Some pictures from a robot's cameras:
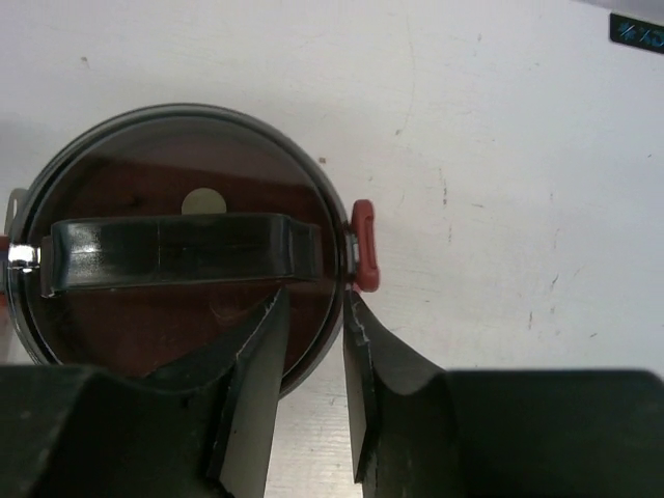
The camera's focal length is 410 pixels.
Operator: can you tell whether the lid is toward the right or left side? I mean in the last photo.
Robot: Left.
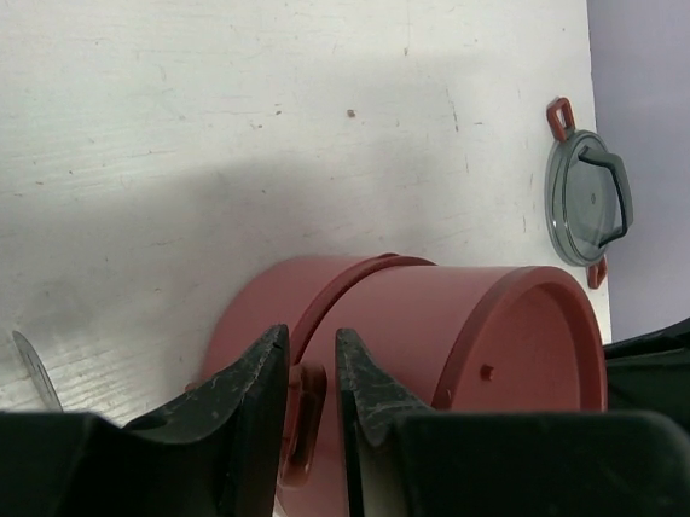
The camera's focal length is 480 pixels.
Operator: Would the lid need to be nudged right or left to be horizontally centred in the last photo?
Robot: Left.
